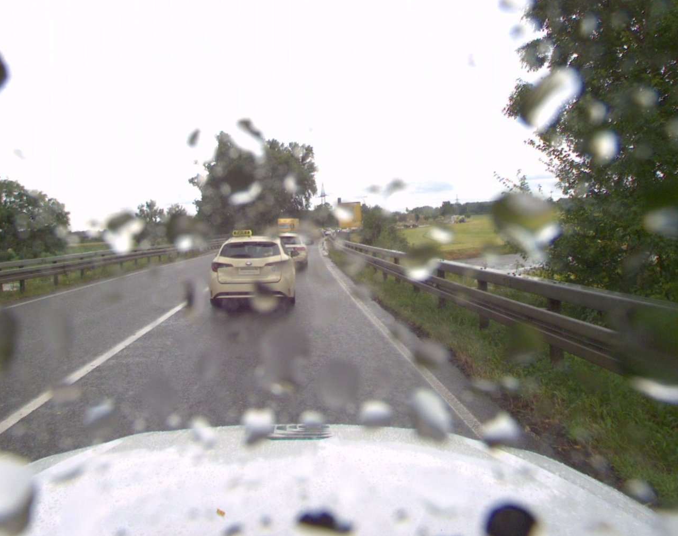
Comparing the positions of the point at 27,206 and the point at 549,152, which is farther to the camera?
the point at 27,206

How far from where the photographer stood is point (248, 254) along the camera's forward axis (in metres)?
9.85

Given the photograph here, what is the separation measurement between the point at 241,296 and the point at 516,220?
4.95 m

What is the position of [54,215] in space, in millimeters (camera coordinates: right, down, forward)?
(-28495, -5096, 48002)

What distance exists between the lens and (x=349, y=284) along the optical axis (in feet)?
48.8

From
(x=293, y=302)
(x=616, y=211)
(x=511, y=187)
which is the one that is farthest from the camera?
(x=293, y=302)

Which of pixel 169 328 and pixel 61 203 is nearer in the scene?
pixel 169 328

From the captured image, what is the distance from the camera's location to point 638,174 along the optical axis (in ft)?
27.8

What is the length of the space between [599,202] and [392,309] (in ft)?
12.2

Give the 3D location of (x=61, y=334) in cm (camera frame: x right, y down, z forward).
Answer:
(-433, 102, 762)

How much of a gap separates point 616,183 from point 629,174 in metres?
1.16

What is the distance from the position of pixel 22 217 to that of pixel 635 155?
49.1 metres

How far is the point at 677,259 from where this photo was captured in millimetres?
6895

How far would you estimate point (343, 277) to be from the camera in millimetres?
17097

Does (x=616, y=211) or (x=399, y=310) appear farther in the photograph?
(x=399, y=310)

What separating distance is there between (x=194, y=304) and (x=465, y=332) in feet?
19.3

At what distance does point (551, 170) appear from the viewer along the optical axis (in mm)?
9415

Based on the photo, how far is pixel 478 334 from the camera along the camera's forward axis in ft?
22.5

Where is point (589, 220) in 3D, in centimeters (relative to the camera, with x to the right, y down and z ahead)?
(379, -75, 848)

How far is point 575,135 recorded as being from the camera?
10565 mm

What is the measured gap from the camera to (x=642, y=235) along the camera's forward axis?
25.2 feet

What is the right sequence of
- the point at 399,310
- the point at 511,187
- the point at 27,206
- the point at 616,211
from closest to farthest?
the point at 616,211 → the point at 511,187 → the point at 399,310 → the point at 27,206

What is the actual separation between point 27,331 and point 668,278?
9.08 meters
